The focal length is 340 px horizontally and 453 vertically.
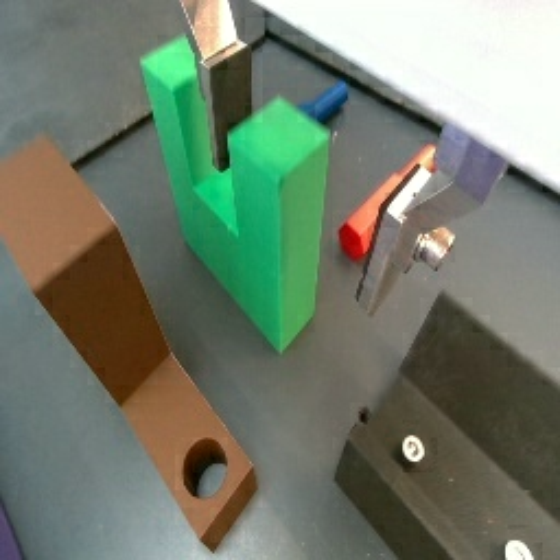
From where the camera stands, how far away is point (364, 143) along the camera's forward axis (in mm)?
295

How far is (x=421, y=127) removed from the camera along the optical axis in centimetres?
30.3

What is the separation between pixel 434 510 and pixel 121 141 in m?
0.311

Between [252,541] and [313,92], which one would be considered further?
[313,92]

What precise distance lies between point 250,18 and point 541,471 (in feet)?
1.245

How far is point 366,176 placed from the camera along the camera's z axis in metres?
0.276

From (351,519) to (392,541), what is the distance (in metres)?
0.020

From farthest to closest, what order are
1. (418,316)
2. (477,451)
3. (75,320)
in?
(418,316)
(477,451)
(75,320)

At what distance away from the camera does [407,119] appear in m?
0.310

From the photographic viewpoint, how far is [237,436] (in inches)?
7.19

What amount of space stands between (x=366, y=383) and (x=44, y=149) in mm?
177

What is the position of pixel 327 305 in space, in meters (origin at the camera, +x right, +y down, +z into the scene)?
(0.034, 0.011, 0.220)

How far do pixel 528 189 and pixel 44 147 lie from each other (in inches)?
12.50

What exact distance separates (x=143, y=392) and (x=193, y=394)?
0.024 metres

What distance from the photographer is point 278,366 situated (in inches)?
7.91

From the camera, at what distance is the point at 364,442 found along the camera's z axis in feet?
0.431

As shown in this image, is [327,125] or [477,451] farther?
[327,125]

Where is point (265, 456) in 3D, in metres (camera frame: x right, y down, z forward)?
(-0.004, 0.068, 0.178)

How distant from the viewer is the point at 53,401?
0.194m

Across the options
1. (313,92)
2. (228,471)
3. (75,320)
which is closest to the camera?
(75,320)

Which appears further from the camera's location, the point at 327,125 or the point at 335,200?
the point at 327,125

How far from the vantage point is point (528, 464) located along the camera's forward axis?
158mm

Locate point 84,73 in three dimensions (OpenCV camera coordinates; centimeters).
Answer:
(-15.9, -13.2, 28.5)
